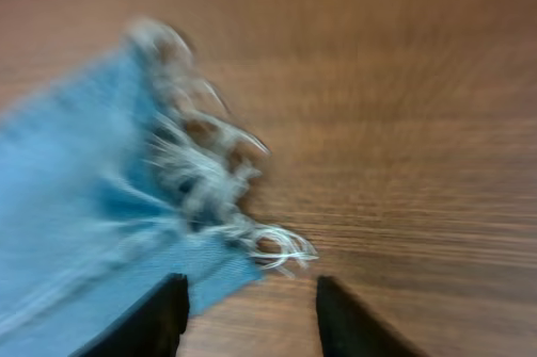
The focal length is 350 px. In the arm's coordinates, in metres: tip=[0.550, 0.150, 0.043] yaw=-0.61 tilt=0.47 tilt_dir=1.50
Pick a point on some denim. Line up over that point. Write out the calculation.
Denim: pixel (45, 246)
Going straight down, the gripper lands at: (284, 243)
Error right in the image ≈ -0.129 m
Error up in the image ≈ -0.012 m
Image right, in the arm's axes = (cos(yaw), sin(yaw)) = (cos(-0.61), sin(-0.61)) = (0.820, -0.573)
Image up, in the arm's axes = (-sin(yaw), cos(yaw)) = (0.573, 0.820)
Move = error right × image right + error up × image up = -0.129 × (0.820, -0.573) + (-0.012) × (0.573, 0.820) = (-0.113, 0.064) m
Goal = tip + move = (0.550, 0.150) + (-0.113, 0.064) = (0.437, 0.214) m
Distance to move = √((-0.113)² + 0.064²) = 0.130 m
Lined up to begin with (within 0.02 m)? 0.130 ≥ 0.02, so no
